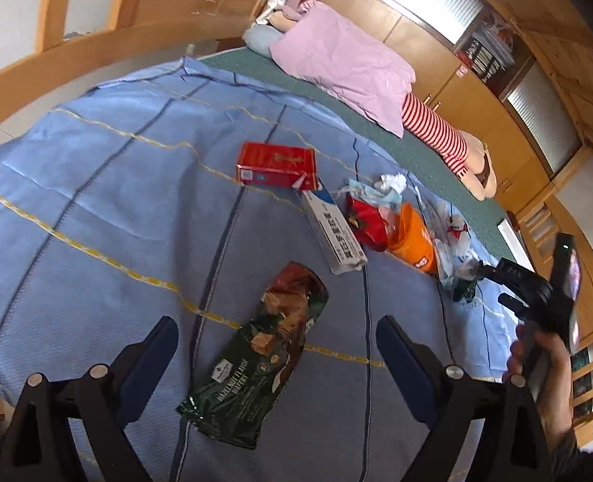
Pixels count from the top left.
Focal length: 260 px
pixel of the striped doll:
x=437, y=134
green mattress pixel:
x=416, y=155
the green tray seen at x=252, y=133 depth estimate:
Not in this picture.
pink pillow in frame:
Yes.
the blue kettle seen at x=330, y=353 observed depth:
Not in this picture.
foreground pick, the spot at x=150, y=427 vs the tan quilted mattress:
No tan quilted mattress in this image.
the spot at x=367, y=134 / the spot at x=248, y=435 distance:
25.6 inches.
